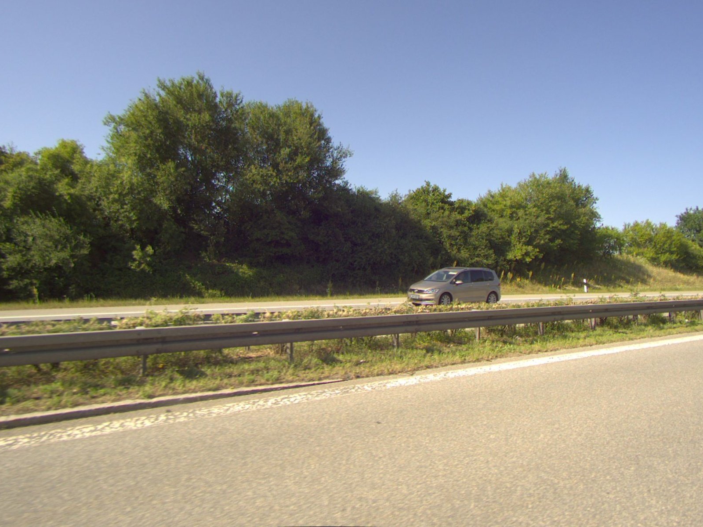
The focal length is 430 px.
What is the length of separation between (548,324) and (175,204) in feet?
62.0

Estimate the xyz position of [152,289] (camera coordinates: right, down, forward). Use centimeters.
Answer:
(-931, 116, 1974)

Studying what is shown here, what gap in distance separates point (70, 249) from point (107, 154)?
6387 millimetres

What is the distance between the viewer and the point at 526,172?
41455mm

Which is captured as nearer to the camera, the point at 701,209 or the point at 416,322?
the point at 416,322

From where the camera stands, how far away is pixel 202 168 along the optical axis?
23.1 m

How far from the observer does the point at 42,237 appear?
1673 centimetres

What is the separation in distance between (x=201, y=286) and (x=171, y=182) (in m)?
4.96

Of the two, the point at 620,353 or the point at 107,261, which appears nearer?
the point at 620,353

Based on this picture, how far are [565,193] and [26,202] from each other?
4363cm

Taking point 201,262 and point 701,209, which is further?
point 701,209

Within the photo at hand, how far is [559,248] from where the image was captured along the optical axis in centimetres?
4240

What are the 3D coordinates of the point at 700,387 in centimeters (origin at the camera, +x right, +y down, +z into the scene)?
(439, 150, 567)

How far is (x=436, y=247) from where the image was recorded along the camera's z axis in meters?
32.4

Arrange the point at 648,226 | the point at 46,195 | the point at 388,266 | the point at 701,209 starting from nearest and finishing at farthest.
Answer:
the point at 46,195
the point at 388,266
the point at 648,226
the point at 701,209

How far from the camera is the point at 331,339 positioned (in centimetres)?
709

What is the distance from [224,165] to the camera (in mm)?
24129

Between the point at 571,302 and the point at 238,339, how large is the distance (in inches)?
296

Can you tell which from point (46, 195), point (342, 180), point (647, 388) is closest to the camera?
point (647, 388)

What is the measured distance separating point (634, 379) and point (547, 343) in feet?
8.11

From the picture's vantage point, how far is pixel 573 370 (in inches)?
247

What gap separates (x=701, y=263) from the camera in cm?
5852

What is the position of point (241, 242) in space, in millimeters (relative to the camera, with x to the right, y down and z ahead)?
(-6638, -1199, 25785)
